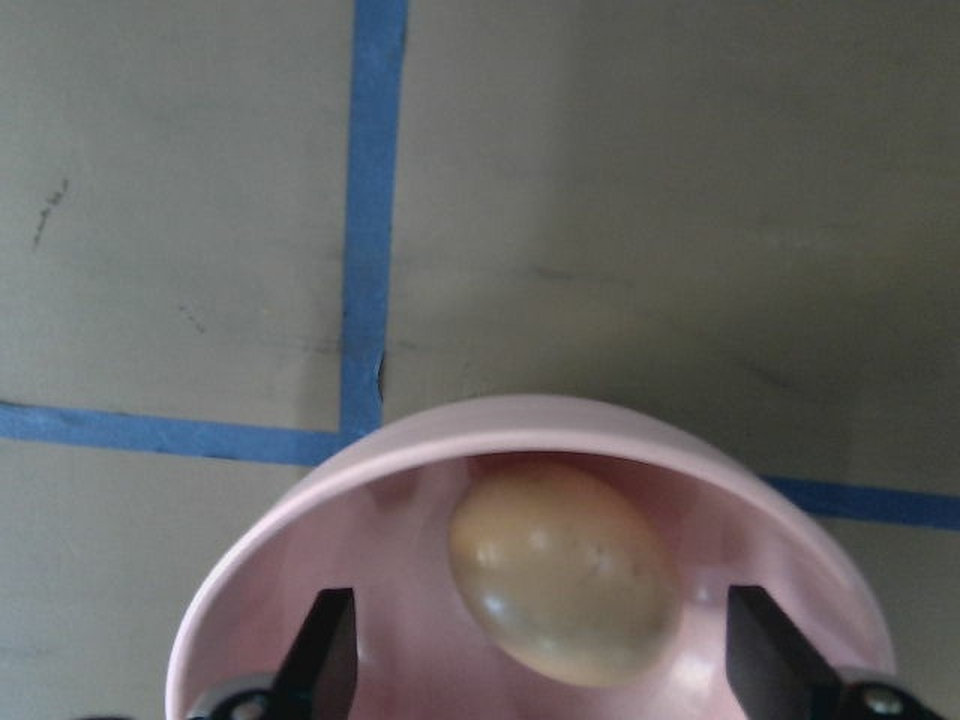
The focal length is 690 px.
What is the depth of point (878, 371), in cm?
16.3
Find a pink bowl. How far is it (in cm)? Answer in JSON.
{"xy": [362, 524], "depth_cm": 15.7}
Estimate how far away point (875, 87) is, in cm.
14.0
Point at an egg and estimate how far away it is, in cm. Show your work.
Location: (564, 573)
Endpoints: (460, 499), (665, 645)
Span in pixels = sqrt((665 - 460)**2 + (645 - 499)**2) = 252 px
Actual span ~ 5.6 cm
Depth = focal length * actual span / span in pixels = 690 * 5.6 / 252 = 15.3 cm
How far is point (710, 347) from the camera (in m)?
0.16
